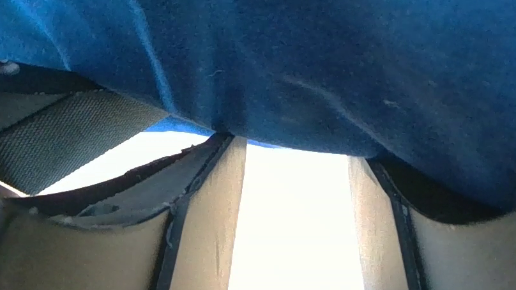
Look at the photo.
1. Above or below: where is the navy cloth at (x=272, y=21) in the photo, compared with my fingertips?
Above.
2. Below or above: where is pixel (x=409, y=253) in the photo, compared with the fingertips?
Below.
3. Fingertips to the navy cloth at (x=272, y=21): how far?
61 mm.
